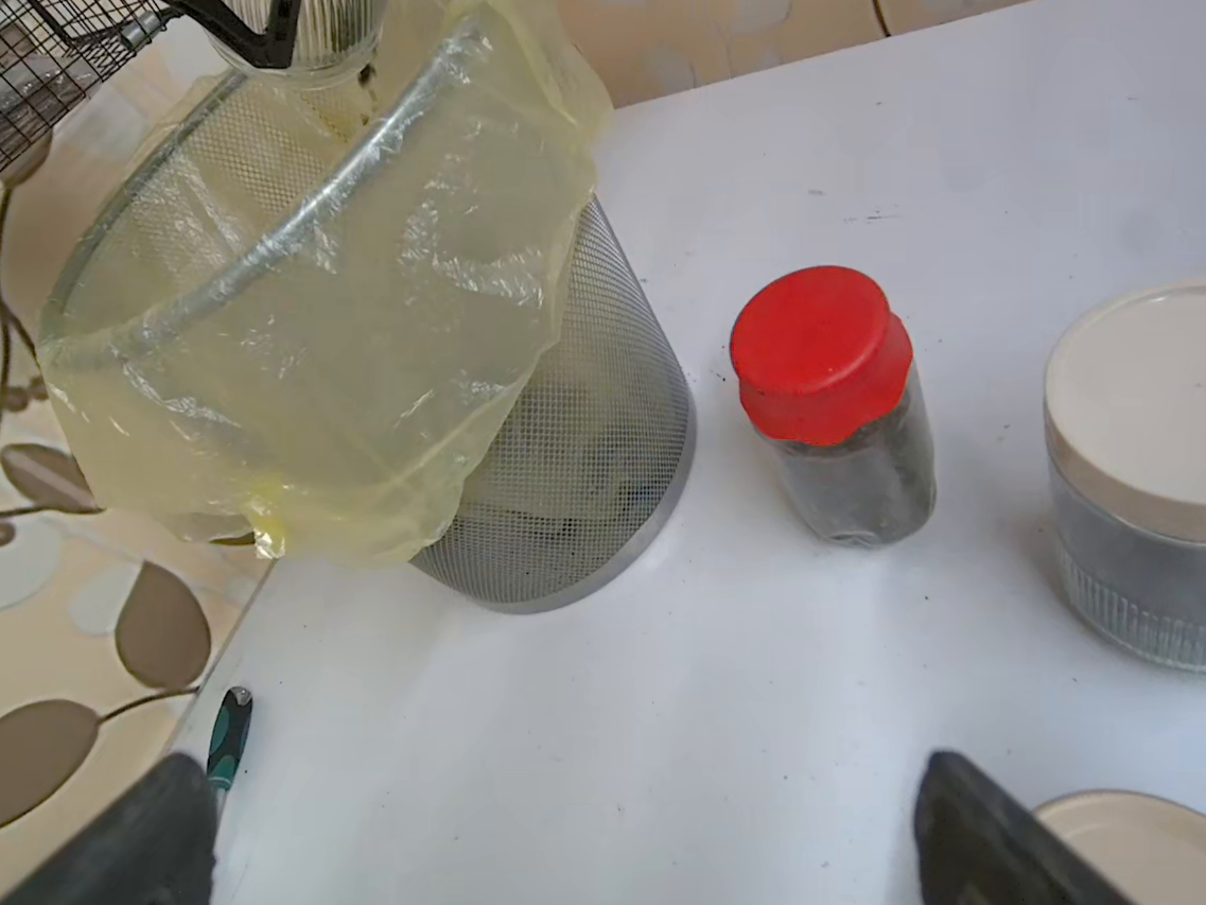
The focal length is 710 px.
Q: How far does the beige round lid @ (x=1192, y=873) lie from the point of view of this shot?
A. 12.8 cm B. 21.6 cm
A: B.
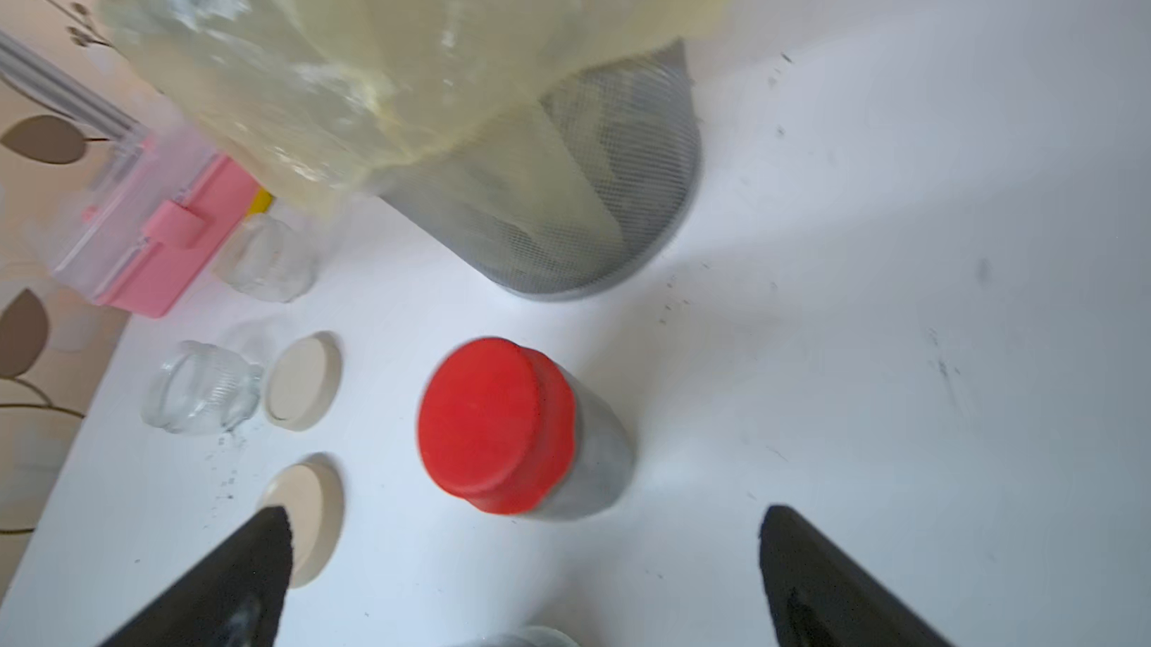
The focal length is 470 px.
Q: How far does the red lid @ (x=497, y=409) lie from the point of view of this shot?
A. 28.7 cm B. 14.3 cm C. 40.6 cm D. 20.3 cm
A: D.
